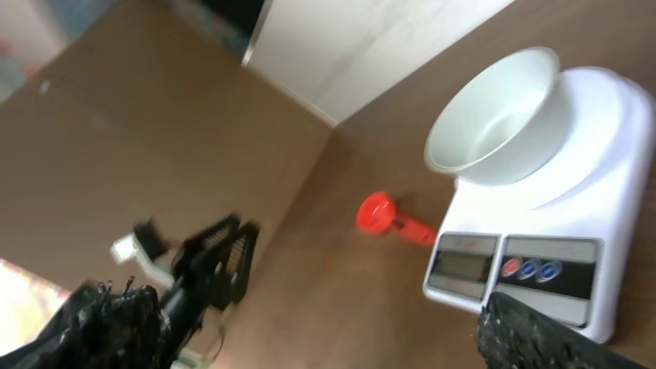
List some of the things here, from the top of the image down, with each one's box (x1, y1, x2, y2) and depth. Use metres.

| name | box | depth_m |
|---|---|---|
| white bowl | [425, 47, 570, 184] | 0.310 |
| white kitchen scale | [423, 68, 654, 342] | 0.229 |
| red measuring spoon | [357, 192, 437, 247] | 0.467 |

